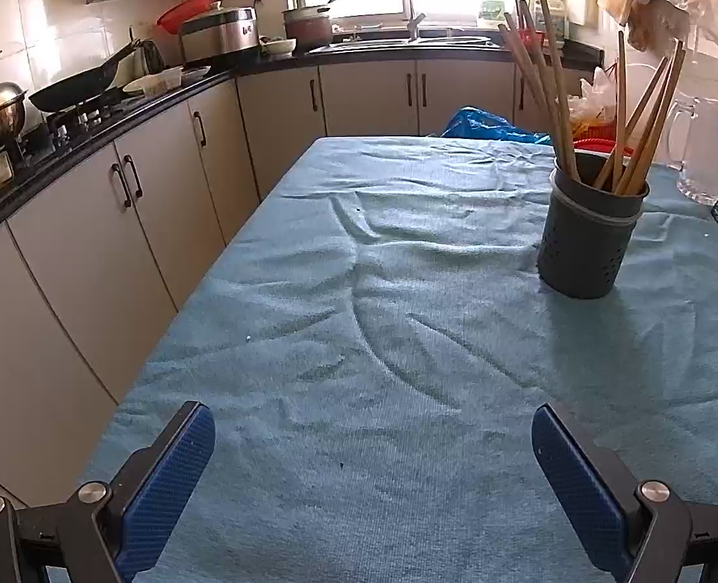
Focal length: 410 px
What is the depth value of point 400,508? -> Depth: 18.9 centimeters.
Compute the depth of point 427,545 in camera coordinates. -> Looks like 17.0 centimeters.
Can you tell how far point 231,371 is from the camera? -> Close to 27.1 centimeters.
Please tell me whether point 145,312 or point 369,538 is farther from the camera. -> It would be point 145,312.
